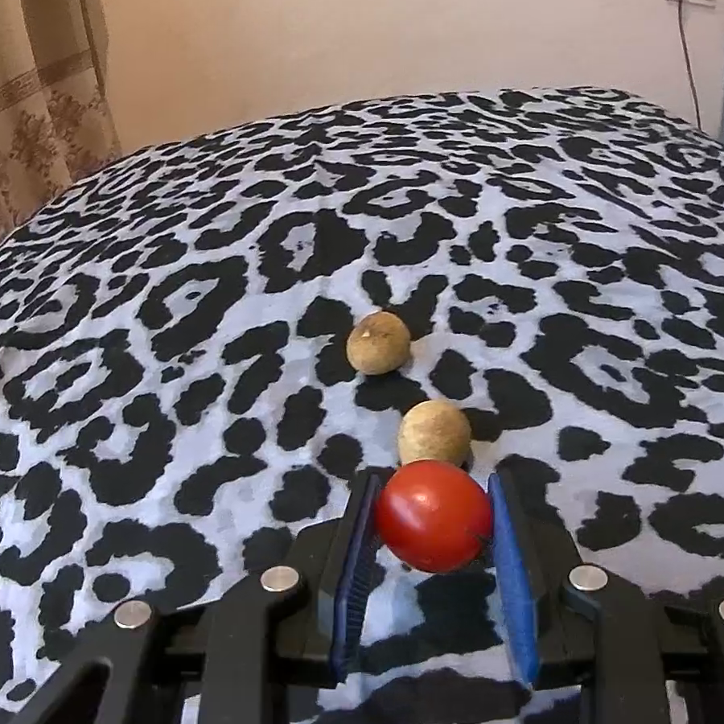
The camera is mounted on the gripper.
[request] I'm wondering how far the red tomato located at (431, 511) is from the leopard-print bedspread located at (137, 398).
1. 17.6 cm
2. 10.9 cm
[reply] 1
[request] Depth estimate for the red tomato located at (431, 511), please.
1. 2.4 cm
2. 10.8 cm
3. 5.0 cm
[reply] 2
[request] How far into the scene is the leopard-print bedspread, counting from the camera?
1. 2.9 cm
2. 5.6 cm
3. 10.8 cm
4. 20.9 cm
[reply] 4
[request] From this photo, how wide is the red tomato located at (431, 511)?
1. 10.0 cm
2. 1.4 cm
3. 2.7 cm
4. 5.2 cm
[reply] 3
